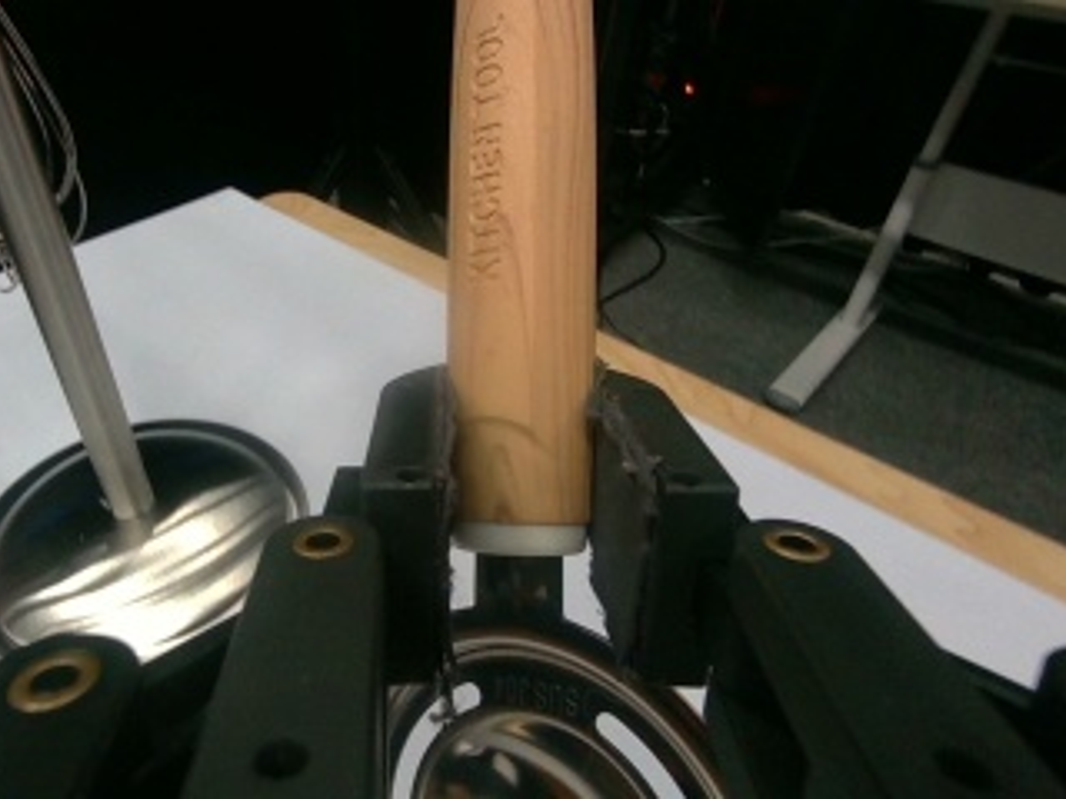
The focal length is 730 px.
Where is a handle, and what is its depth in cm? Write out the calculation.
Location: (518, 264)
Opposite edges: (448, 277), (594, 277)
Span in the image = 594 - 448 = 146 px
Physical span ≈ 2.2 cm
Depth = focal length * physical span / span in the image = 730 * 2.2 / 146 = 11.0 cm
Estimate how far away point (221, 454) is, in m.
0.36
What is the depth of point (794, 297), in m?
1.70
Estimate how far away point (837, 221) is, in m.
1.89
